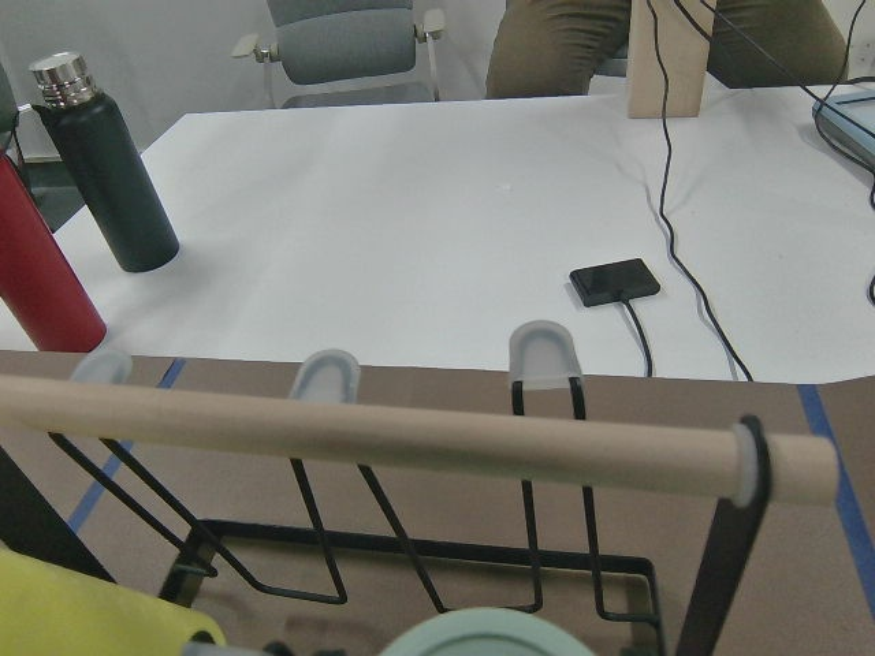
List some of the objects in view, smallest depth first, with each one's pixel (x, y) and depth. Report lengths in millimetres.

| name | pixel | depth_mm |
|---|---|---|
| black wire drying rack | [734, 529] | 141 |
| yellow cloth | [45, 610] | 154 |
| red bottle | [38, 286] | 568 |
| black metal bottle | [88, 129] | 616 |
| wooden block | [684, 52] | 816 |
| gray office chair | [319, 41] | 1879 |

